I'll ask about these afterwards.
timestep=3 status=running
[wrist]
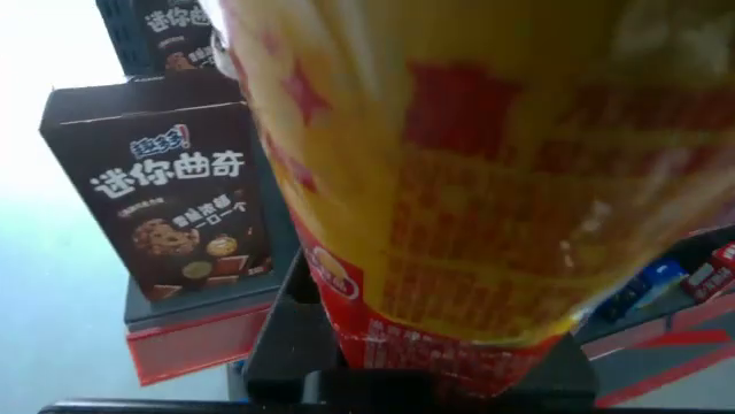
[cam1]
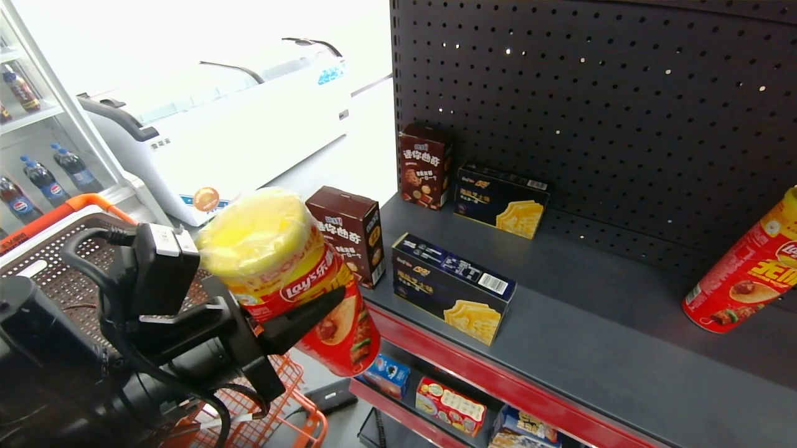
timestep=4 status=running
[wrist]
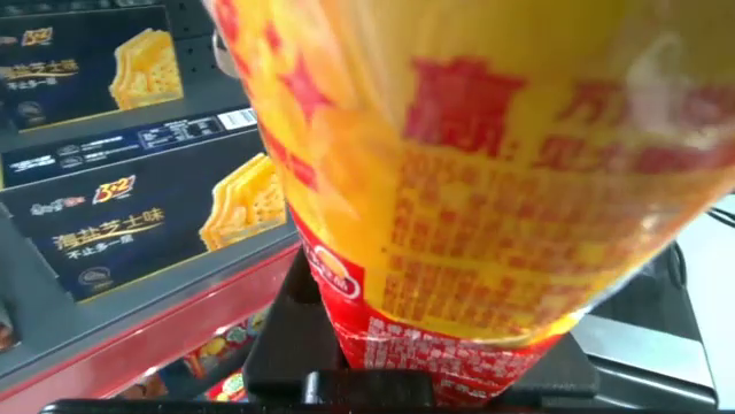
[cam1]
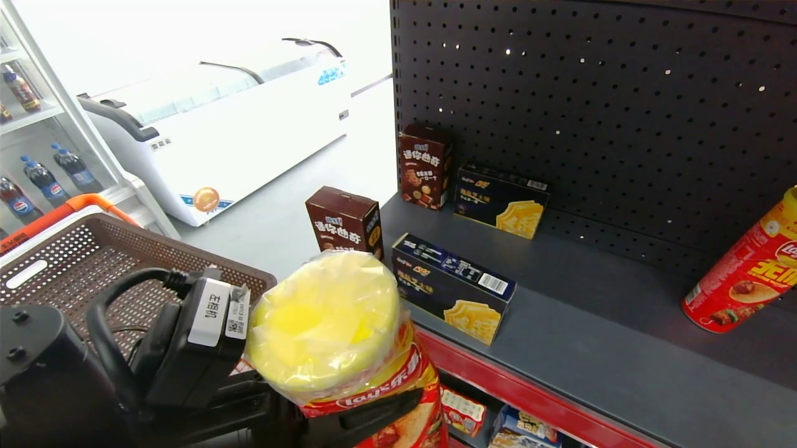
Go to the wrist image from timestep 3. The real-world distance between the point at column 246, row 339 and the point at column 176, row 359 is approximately 1.9 in.
